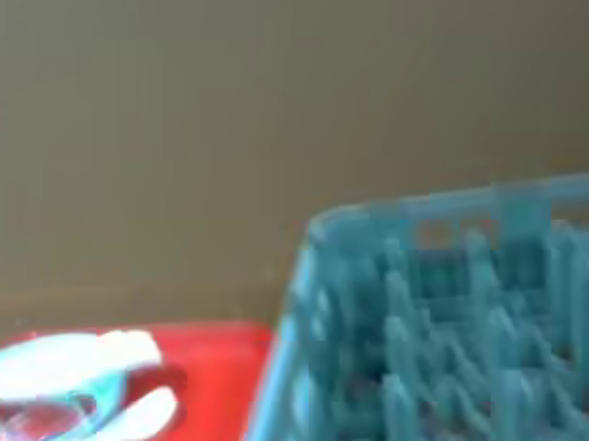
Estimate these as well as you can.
<question>Guess how far the spot at pixel (510, 129) is from the lens. Answer in mm.</question>
<answer>566 mm</answer>
<question>In terms of distance from the camera, does the spot at pixel (464, 354) exceed the spot at pixel (277, 106)? True or false?</question>
<answer>false</answer>
<question>Any idea how far the spot at pixel (510, 129) is from the spot at pixel (55, 394) (mm)?</question>
<answer>441 mm</answer>
